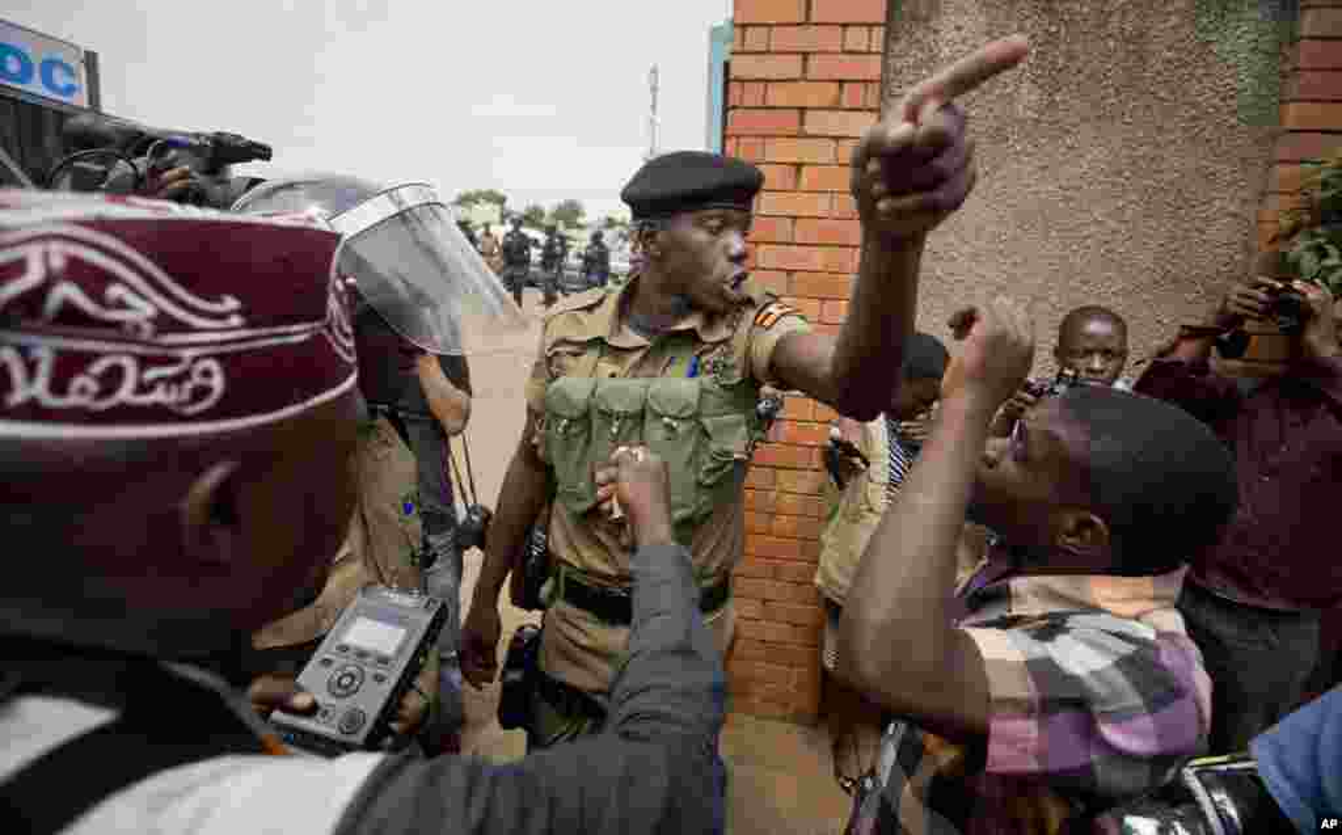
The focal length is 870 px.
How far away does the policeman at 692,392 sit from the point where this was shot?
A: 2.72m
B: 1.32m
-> B
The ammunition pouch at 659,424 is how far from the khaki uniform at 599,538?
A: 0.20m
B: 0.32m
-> A
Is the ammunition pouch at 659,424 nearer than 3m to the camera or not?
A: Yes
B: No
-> A
